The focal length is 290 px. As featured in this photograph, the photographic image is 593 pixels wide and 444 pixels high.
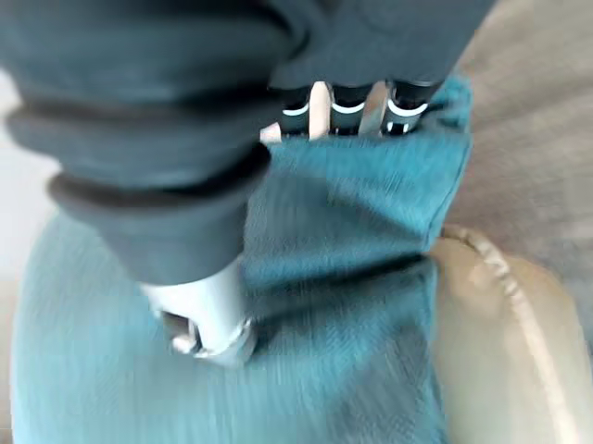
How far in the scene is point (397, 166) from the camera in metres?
0.139

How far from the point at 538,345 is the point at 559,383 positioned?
0.065 ft

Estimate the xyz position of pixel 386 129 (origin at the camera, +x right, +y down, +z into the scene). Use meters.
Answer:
(0.051, -0.052, 0.145)

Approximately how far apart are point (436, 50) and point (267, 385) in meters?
0.110

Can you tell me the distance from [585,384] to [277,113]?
0.720 ft

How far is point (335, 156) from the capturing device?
0.140 meters

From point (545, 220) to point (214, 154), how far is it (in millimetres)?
652

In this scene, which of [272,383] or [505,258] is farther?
[505,258]

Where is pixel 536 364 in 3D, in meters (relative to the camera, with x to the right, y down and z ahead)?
(0.133, 0.068, 0.153)

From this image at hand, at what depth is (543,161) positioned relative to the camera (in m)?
0.517

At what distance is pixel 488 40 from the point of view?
592 millimetres

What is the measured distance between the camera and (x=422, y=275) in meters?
0.129

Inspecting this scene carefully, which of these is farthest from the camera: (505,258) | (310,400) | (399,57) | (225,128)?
(505,258)

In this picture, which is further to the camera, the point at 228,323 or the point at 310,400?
the point at 310,400

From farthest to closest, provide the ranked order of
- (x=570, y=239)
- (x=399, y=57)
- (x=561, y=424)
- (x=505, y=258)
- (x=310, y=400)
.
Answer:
(x=570, y=239) > (x=505, y=258) > (x=561, y=424) > (x=310, y=400) > (x=399, y=57)

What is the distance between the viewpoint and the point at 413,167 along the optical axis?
0.455 ft

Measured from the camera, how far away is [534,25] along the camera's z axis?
54.3 cm

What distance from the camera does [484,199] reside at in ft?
1.879

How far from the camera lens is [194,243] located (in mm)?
61

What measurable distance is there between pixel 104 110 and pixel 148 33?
0.045ft

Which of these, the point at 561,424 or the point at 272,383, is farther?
the point at 561,424

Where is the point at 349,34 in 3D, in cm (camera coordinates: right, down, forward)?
(1.4, -4.2, 6.2)

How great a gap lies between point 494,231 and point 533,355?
0.487 metres
